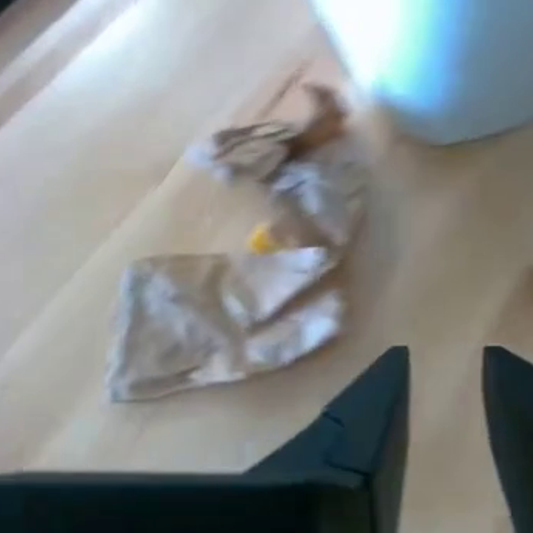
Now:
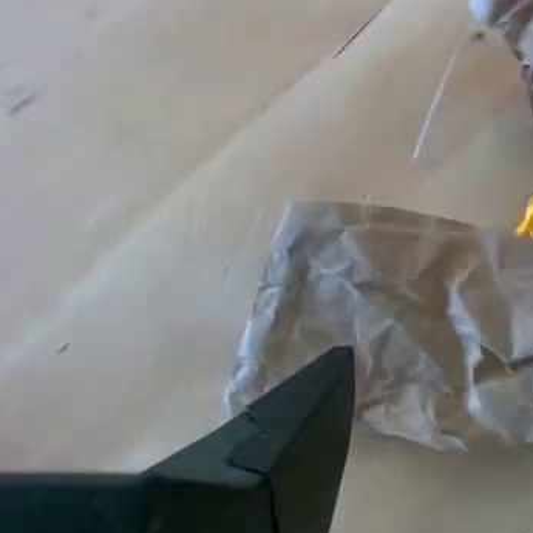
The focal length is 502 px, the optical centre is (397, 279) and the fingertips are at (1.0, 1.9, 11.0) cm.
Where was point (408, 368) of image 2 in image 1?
[210, 342]
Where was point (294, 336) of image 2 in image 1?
[140, 339]
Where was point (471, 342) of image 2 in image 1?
[243, 317]
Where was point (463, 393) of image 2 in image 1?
[244, 348]
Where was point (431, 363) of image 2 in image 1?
[222, 336]
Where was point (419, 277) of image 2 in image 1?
[202, 287]
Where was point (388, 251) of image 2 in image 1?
[181, 277]
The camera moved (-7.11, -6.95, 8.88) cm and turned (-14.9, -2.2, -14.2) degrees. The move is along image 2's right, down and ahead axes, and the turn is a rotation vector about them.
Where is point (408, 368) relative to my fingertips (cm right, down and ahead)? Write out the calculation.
Match in image 1: (210, 342)
Lens distortion: small
With the camera's turn undone = (210, 342) rotated by (14.9, 2.2, 14.2) degrees = (236, 166)
Shift in y = 166 − 368 = -202 px
Pixels from centre = 166 − 279 = -113 px
Depth = (focal length × move down − pixels from centre × move ahead) ÷ shift = (502 × (-6.95) − (-113) × 8.88) ÷ (-202) = (-3488.9 − (-1003.44)) ÷ (-202) = -2485.46 ÷ (-202) = 12.3 cm
Right of the camera = (x − centre x) × depth ÷ focal length = (408 − 397) × 12.3 ÷ 502 = 0.3 cm
Down from the camera = (y − centre y) × depth ÷ focal length = (368 − 279) × 12.3 ÷ 502 = 2.2 cm
From the fingertips = (right, down, depth) − fingertips = (0.3, 2.2, 12.3) − (1.0, 1.9, 11.0) = (-0.7, 0.3, 1.3) cm
Between the fingers? maybe
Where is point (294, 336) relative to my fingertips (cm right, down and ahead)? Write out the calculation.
Match in image 1: (140, 339)
Lens distortion: small
With the camera's turn undone = (140, 339) rotated by (14.9, 2.2, 14.2) degrees = (169, 146)
Shift in y = 146 − 336 = -190 px
Pixels from centre = 146 − 279 = -133 px
Depth = (focal length × move down − pixels from centre × move ahead) ÷ shift = (502 × (-6.95) − (-133) × 8.88) ÷ (-190) = (-3488.9 − (-1181.04)) ÷ (-190) = -2307.86 ÷ (-190) = 12.1 cm
Right of the camera = (x − centre x) × depth ÷ focal length = (294 − 397) × 12.1 ÷ 502 = -2.5 cm
Down from the camera = (y − centre y) × depth ÷ focal length = (336 − 279) × 12.1 ÷ 502 = 1.4 cm
From the fingertips = (right, down, depth) − fingertips = (-2.5, 1.4, 12.1) − (1.0, 1.9, 11.0) = (-3.5, -0.5, 1.1) cm
Between the fingers? maybe
